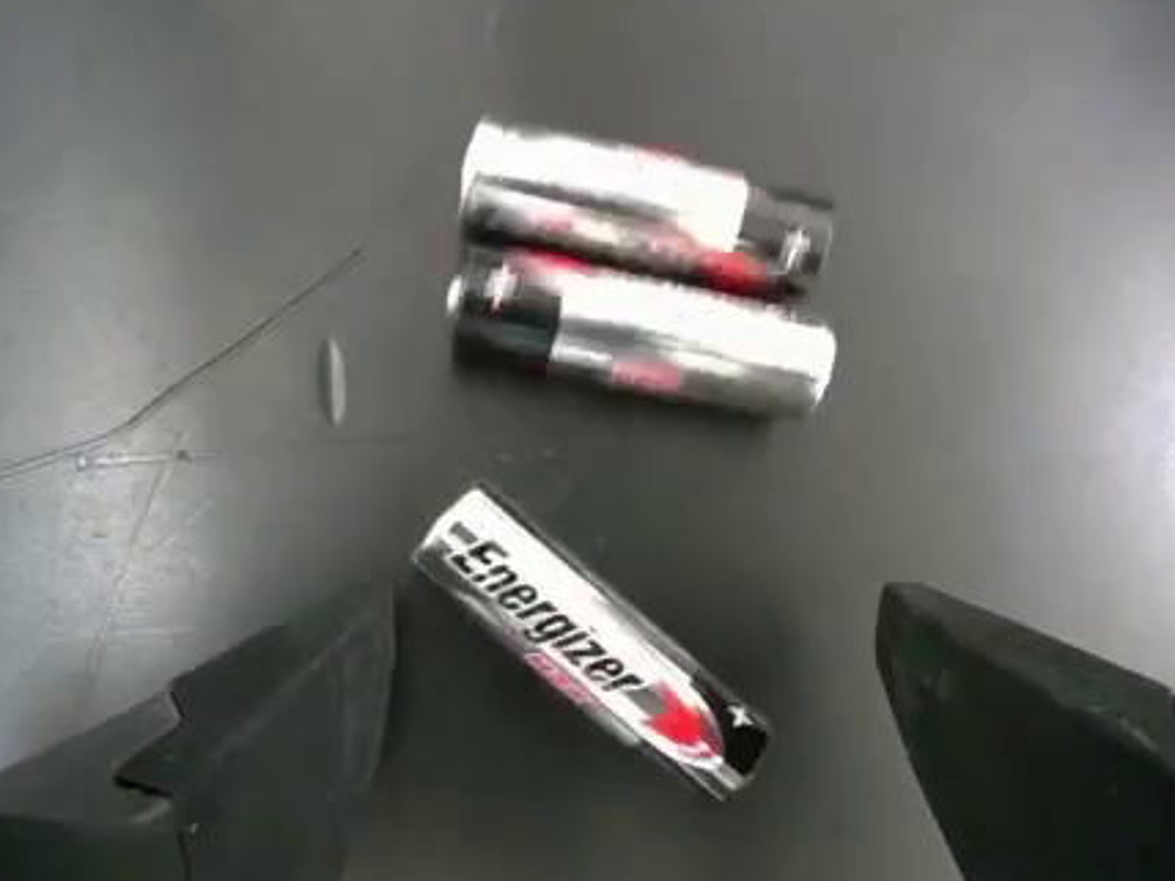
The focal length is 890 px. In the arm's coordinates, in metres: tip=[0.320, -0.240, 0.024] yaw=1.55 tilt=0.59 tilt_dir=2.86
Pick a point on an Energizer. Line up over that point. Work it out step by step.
Energizer: pixel (588, 649)
Spot straight below the gripper: (630, 627)
Gap right in the image: about -0.005 m
Gap up in the image: about -0.002 m
Image right, in the arm's axes = (cos(yaw), sin(yaw)) = (cos(1.55), sin(1.55)) = (0.021, 1.000)
Image up, in the arm's axes = (-sin(yaw), cos(yaw)) = (-1.000, 0.021)
Move = gap right * image right + gap up * image up = -0.005 * (0.021, 1.000) + (-0.002) * (-1.000, 0.021) = (0.002, -0.005) m
Goal = tip + move = (0.320, -0.240) + (0.002, -0.005) = (0.322, -0.245) m
Length of the move = sqrt(0.002^2 + (-0.005)^2) = 0.005 m
Already lined up (within 0.02 m)? 0.005 < 0.02, so yes
